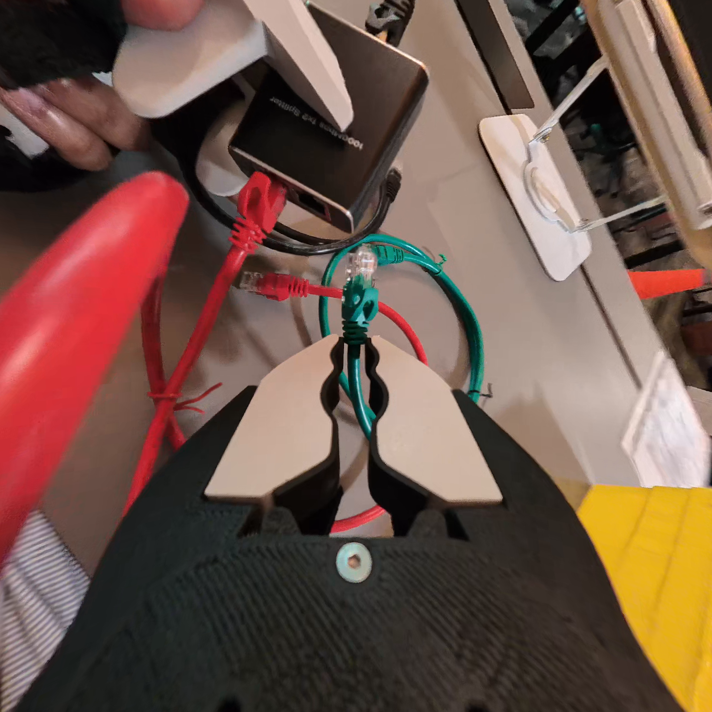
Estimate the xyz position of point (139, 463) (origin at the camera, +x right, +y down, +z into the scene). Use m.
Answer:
(-0.093, 0.046, 0.128)

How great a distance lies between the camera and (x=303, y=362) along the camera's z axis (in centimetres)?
10.8

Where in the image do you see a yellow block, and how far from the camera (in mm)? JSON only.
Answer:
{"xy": [647, 577], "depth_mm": 218}

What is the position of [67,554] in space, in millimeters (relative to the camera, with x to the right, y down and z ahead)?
(-161, 110, 167)

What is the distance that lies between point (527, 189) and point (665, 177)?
0.458 ft

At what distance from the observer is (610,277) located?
484mm

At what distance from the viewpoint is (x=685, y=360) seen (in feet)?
9.675

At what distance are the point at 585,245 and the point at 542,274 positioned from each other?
14.9cm

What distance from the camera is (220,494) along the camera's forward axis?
6.5 centimetres

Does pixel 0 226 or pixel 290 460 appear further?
pixel 0 226

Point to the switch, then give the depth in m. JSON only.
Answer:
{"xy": [327, 146], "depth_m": 0.105}

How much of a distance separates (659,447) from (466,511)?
57.9 cm

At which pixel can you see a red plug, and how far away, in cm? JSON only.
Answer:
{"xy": [260, 204], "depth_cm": 11.0}

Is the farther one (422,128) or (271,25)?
(422,128)

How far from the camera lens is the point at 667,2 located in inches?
9.21

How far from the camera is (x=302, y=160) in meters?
0.105

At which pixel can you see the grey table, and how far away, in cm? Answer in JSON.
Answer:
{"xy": [501, 327], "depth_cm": 30.8}

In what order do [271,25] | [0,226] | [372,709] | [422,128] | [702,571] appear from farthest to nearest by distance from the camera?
[422,128], [702,571], [0,226], [271,25], [372,709]

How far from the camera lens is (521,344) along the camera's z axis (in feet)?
1.049

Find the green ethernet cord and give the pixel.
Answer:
(358, 304)

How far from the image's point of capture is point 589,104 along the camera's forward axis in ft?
5.469

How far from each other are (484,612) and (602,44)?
432 millimetres

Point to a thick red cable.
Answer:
[77, 308]
